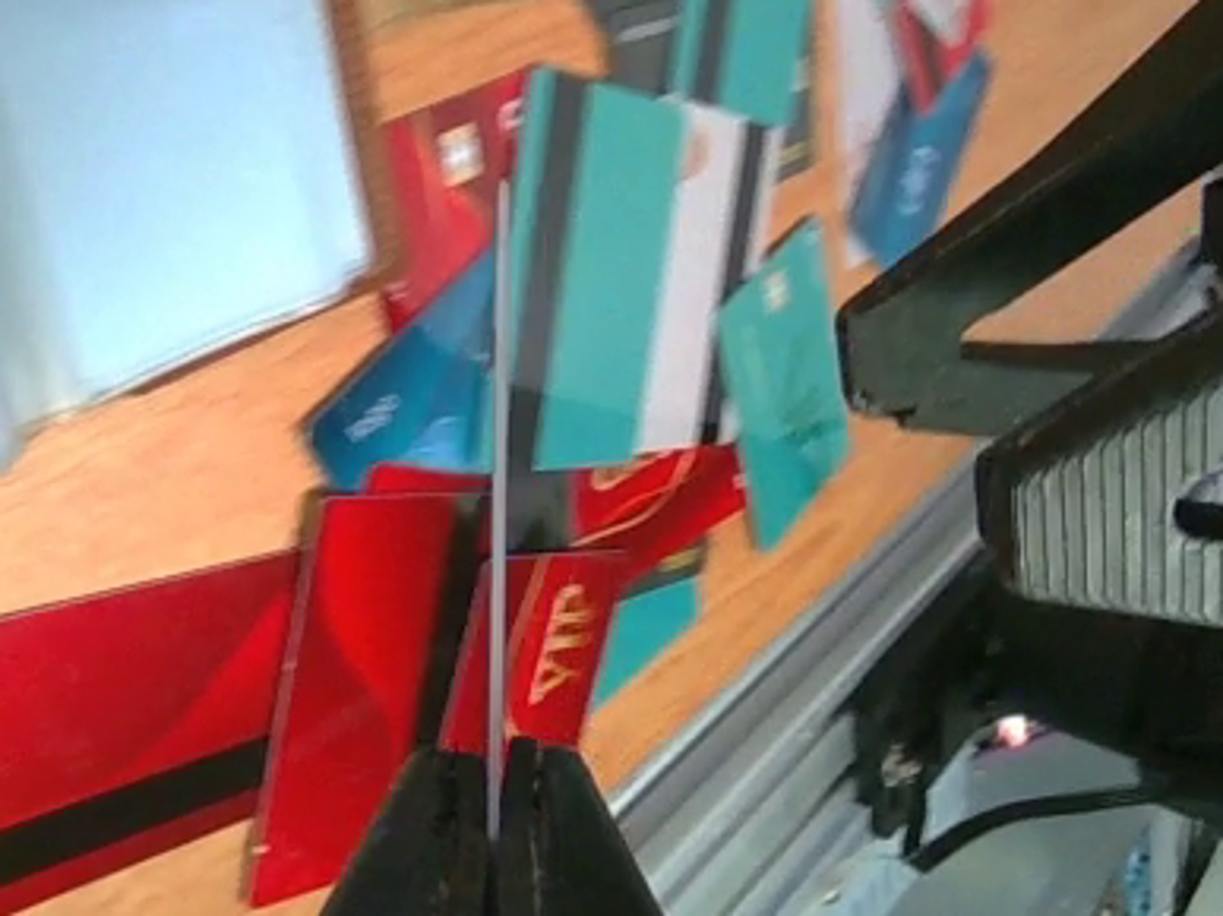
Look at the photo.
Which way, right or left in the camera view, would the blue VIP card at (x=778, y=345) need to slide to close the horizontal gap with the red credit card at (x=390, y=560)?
Left.
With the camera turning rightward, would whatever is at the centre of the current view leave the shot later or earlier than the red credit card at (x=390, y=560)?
Later.
